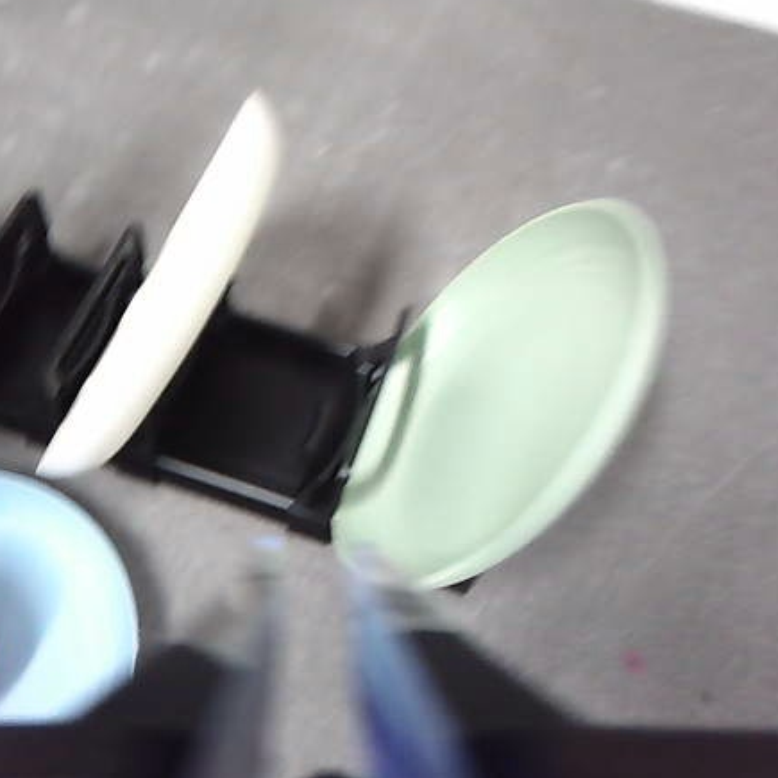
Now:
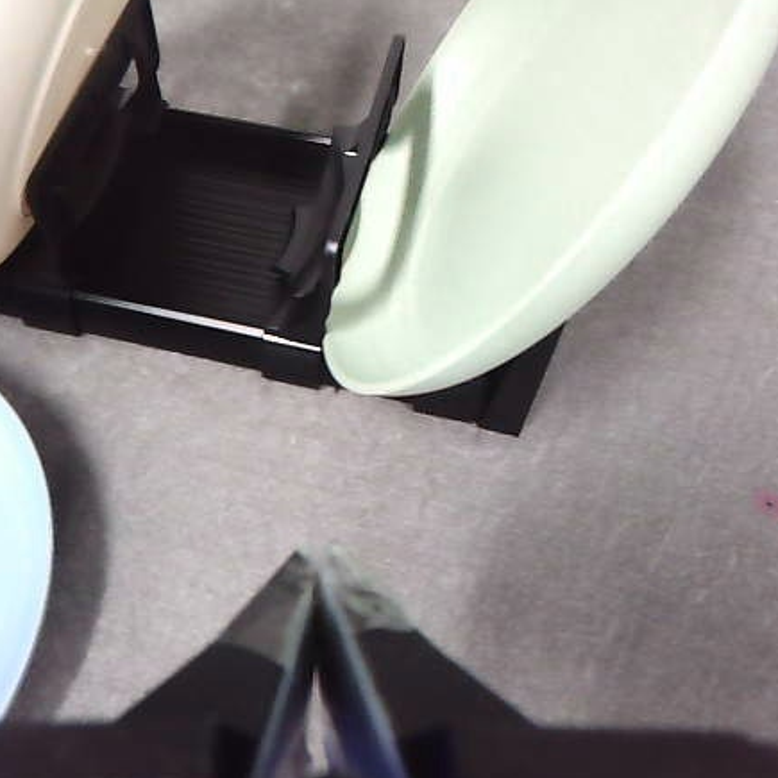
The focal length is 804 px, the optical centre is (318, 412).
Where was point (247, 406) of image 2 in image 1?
[273, 553]
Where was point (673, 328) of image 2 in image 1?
[584, 521]
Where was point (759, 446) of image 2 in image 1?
[632, 619]
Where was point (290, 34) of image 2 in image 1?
[326, 244]
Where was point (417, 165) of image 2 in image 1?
[412, 380]
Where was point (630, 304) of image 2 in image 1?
hidden
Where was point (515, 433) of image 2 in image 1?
[462, 593]
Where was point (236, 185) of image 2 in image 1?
[277, 373]
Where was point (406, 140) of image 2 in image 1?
[406, 360]
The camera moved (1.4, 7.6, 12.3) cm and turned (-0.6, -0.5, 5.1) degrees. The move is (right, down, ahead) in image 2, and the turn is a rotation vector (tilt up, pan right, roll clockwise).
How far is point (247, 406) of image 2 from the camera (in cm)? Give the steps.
Same point in image 1: (273, 553)
Lens distortion: small
Without the rotation = (273, 553) rotated by (0.6, 0.5, -5.1) degrees = (292, 547)
Parallax in y = 547 - 406 = 141 px
Pixels from centre = 547 - 412 = 135 px
Depth = (focal length × move down - pixels from centre × move ahead) / parallax = (804 × 7.6 - 135 × 12.3) / 141 = (6110.4 - 1660.5) / 141 = 4449.9 / 141 = 31.6 cm
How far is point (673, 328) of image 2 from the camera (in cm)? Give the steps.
Same point in image 1: (584, 521)
Lens distortion: small
Without the rotation = (584, 521) rotated by (0.6, 0.5, -5.1) degrees = (600, 488)
Parallax in y = 488 - 328 = 160 px
Pixels from centre = 488 - 412 = 76 px
Depth = (focal length × move down - pixels from centre × move ahead) / parallax = (804 × 7.6 - 76 × 12.3) / 160 = (6110.4 - 934.8) / 160 = 5175.6 / 160 = 32.3 cm
